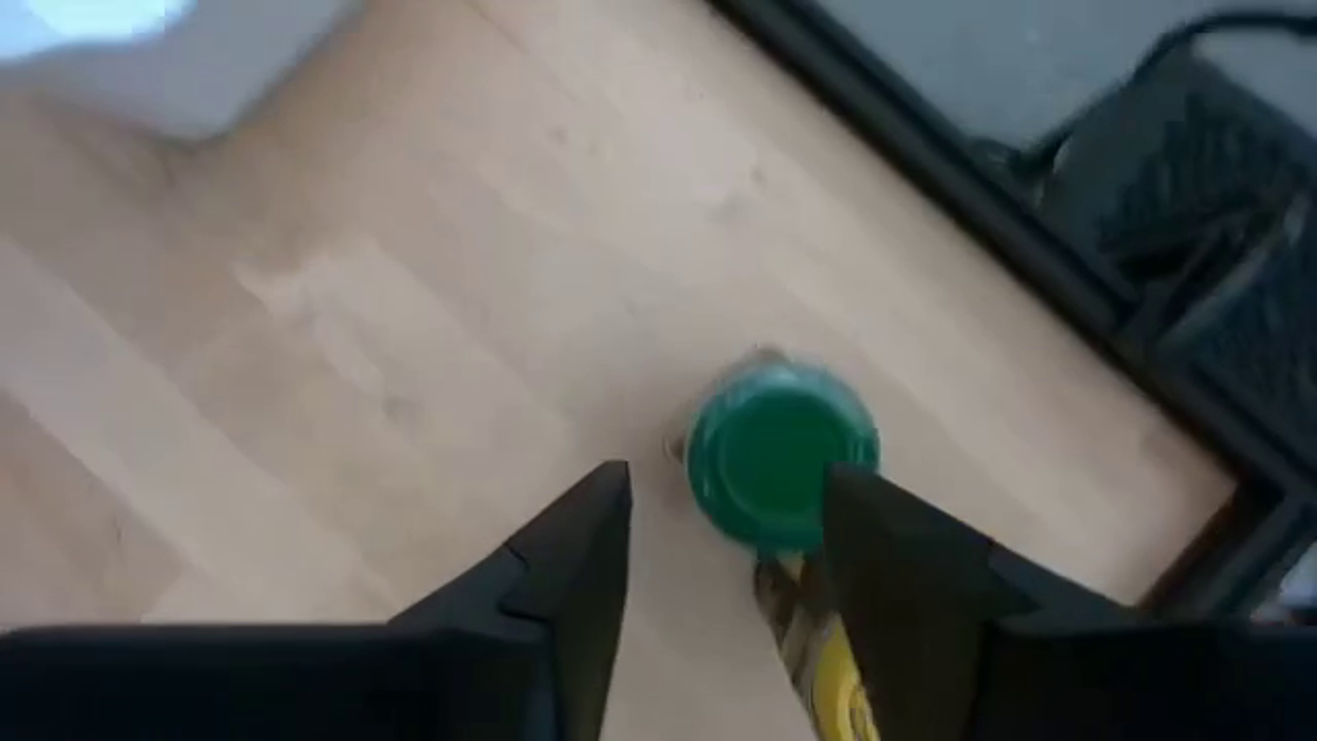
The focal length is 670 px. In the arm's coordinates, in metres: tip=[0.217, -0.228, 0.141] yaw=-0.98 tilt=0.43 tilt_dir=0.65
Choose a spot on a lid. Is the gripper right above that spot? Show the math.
Lid: pixel (785, 422)
Spot straight below the gripper: (712, 469)
Gap right in the picture ≈ 0.017 m
Gap up in the picture ≈ 0.010 m
Picture right, in the arm's axes = (cos(yaw), sin(yaw)) = (cos(-0.98), sin(-0.98)) = (0.557, -0.830)
Picture up, in the arm's axes = (-sin(yaw), cos(yaw)) = (0.830, 0.557)
Move = gap right × picture right + gap up × picture up = 0.017 × (0.557, -0.830) + 0.010 × (0.830, 0.557) = (0.018, -0.009) m
New position = tip + move = (0.217, -0.228) + (0.018, -0.009) = (0.235, -0.237) m
Distance to move = √(0.018² + (-0.009)²) = 0.02012 m
Lined up (within 0.02 m)? 0.02012 ≥ 0.02, so no
